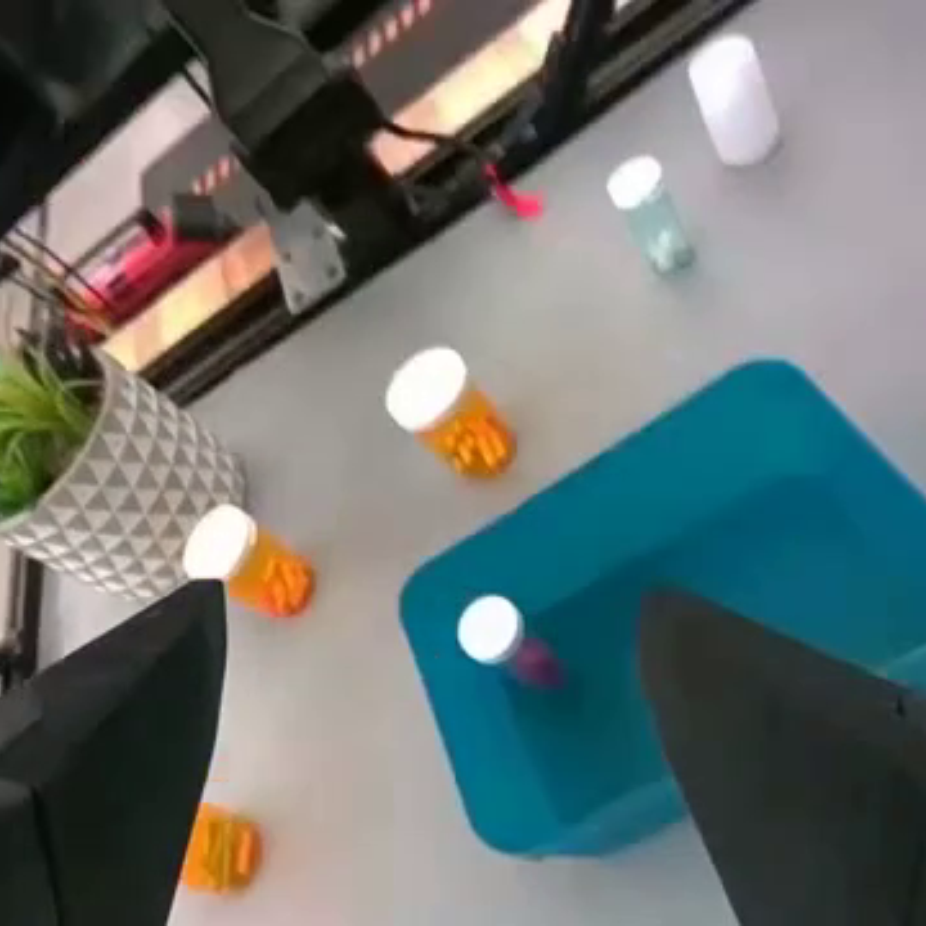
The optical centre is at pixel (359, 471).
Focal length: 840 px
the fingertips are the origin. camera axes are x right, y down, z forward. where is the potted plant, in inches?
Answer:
(-6.3, -0.8, 13.6)
